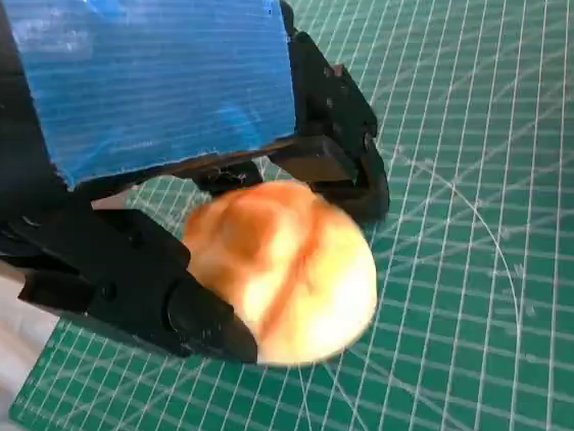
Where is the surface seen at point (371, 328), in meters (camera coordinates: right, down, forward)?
(0.032, 0.043, 0.151)

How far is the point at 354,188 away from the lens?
12.9 cm

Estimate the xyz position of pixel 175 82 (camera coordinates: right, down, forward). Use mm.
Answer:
(-18, -21, 65)

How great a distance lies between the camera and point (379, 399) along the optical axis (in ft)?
0.449

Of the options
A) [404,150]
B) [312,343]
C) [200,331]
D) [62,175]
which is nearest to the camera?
[62,175]

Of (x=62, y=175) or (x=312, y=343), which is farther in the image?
(x=312, y=343)

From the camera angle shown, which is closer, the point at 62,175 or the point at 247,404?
the point at 62,175

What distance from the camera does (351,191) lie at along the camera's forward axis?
131mm

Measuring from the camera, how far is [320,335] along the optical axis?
0.128 meters

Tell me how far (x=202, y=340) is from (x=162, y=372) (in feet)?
0.304

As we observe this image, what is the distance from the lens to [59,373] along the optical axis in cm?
19.2

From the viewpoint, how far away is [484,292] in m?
0.143

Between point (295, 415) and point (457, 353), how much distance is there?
61mm

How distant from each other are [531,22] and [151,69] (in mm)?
213

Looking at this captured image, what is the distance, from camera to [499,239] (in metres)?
0.150

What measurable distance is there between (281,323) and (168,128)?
8.1 centimetres

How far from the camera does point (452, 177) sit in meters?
0.172

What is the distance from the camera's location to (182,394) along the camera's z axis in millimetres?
164

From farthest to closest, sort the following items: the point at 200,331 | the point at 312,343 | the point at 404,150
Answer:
1. the point at 404,150
2. the point at 312,343
3. the point at 200,331

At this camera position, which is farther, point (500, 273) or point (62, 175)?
point (500, 273)

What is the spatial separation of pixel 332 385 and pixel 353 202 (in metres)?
0.068

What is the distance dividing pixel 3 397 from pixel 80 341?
64.8cm

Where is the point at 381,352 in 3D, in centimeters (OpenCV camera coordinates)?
(3.4, 5.0, 14.5)
